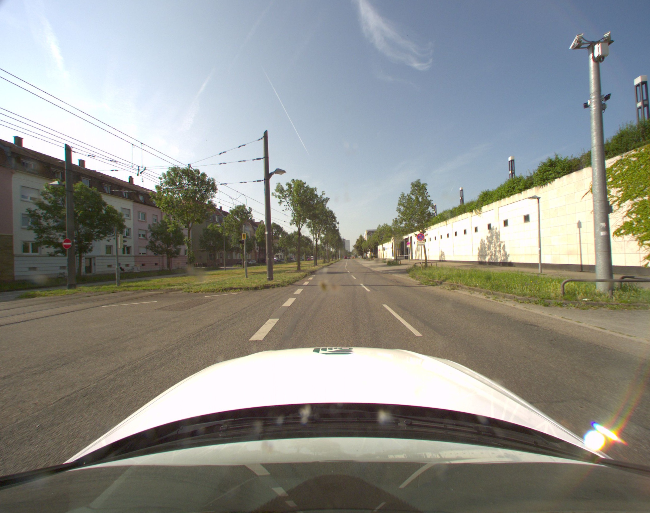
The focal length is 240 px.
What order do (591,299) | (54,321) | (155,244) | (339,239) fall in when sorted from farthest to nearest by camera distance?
(339,239)
(155,244)
(591,299)
(54,321)

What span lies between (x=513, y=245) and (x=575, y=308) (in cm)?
1613

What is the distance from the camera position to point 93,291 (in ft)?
43.5

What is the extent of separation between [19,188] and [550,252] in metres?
51.4

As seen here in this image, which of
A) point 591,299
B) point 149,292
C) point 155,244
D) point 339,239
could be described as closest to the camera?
point 591,299

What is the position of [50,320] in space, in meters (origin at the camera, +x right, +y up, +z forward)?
(-7.36, -1.70, 6.40)

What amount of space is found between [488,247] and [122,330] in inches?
1064

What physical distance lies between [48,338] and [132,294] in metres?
7.04

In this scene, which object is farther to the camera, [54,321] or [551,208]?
[551,208]

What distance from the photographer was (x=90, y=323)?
6.11m

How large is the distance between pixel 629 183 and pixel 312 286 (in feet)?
52.9

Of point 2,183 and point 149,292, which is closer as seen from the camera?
point 149,292

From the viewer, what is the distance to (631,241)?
37.9 feet

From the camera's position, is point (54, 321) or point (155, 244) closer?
point (54, 321)

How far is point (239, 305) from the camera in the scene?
324 inches

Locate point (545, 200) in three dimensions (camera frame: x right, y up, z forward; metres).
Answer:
(14.66, 3.66, 16.52)

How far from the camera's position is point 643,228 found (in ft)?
36.4

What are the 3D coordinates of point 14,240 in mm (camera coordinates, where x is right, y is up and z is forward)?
(-34641, 1631, 26705)

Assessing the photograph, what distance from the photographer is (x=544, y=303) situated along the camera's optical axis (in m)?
6.91

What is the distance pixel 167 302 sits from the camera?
8.73 meters

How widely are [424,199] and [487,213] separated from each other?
609 centimetres

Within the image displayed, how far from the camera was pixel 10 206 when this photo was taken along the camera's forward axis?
26572 millimetres

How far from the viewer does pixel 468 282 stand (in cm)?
1079
